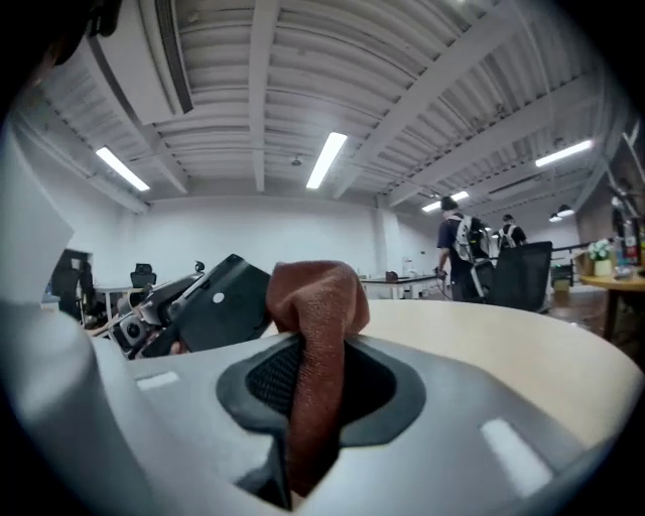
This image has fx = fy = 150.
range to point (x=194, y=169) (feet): 8
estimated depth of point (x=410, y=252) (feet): 14
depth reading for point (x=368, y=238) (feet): 13
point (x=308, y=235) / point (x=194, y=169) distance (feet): 10
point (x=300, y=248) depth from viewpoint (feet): 11
